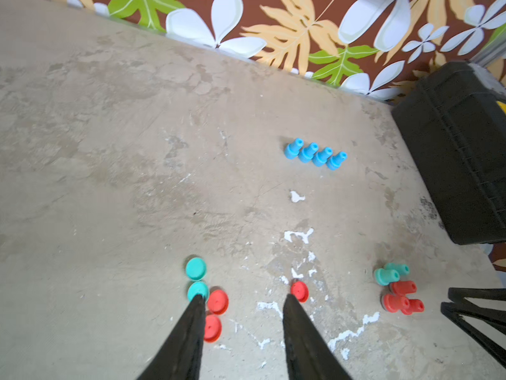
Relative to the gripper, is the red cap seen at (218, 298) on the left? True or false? true
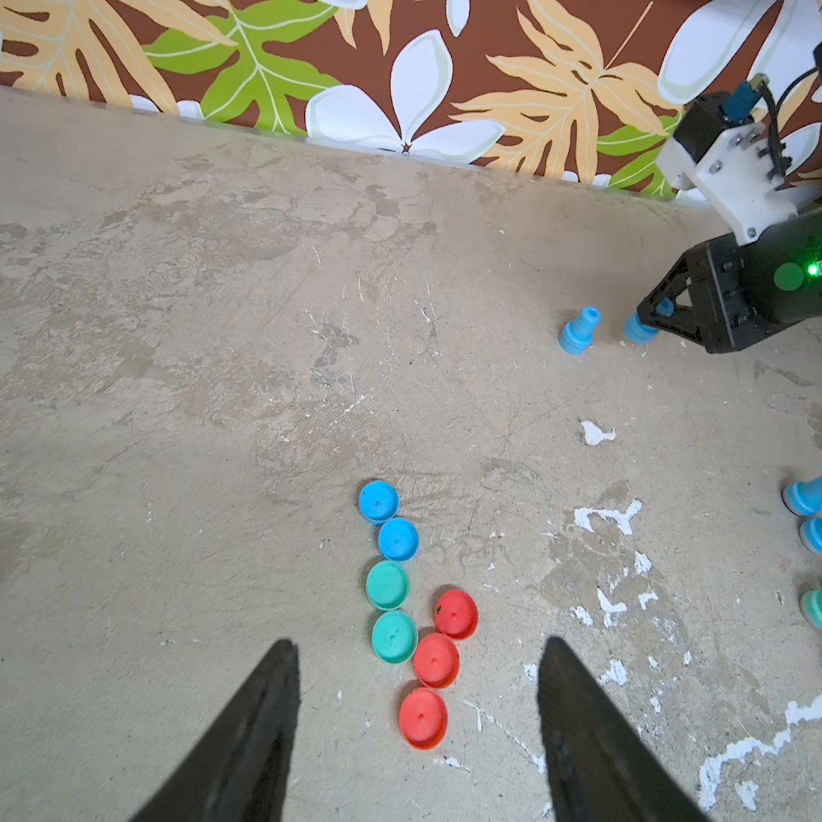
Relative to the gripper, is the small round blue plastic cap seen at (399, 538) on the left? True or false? true
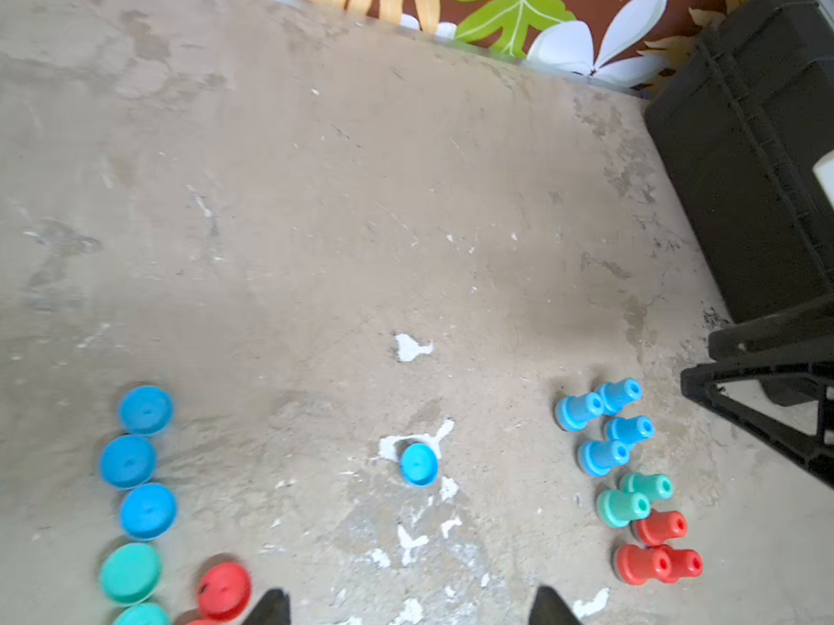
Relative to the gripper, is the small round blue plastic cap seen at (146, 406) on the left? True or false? true
